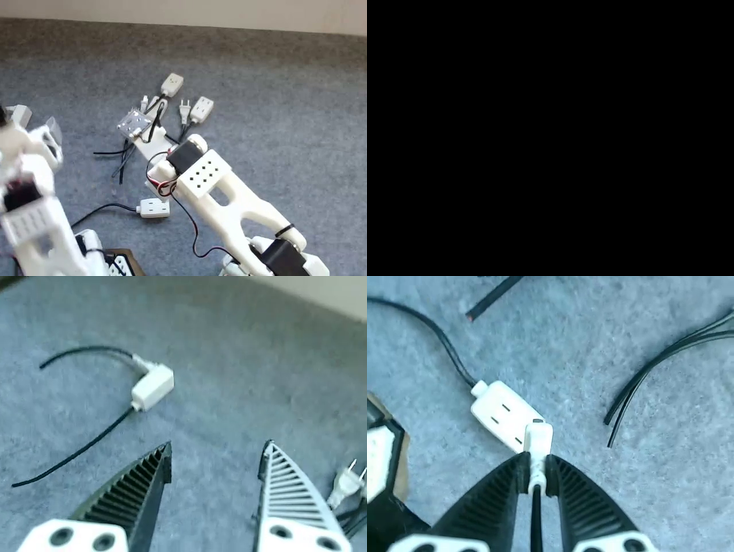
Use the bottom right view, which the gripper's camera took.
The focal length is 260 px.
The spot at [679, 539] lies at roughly 23.1 cm from the camera.
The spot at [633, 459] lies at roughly 21.1 cm from the camera.
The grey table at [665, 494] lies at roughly 21.9 cm from the camera.
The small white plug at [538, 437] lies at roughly 13.4 cm from the camera.
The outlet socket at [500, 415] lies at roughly 18.2 cm from the camera.
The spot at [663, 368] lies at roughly 19.1 cm from the camera.
